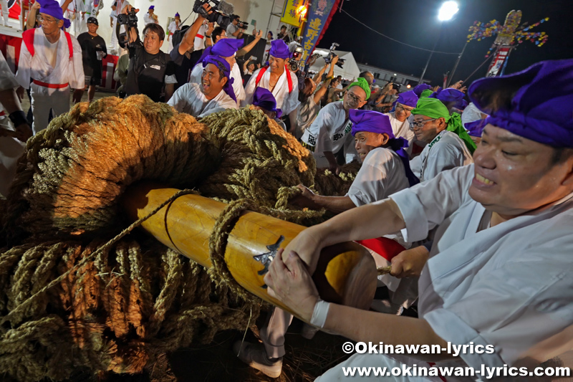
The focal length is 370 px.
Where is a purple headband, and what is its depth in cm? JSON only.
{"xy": [382, 128], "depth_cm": 176.1}
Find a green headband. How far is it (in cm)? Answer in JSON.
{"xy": [443, 113], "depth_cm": 218.2}
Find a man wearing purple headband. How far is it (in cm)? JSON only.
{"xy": [276, 82], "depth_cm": 315.4}
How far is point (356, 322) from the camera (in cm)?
78.2
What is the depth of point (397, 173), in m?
1.670
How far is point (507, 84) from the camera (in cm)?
81.4
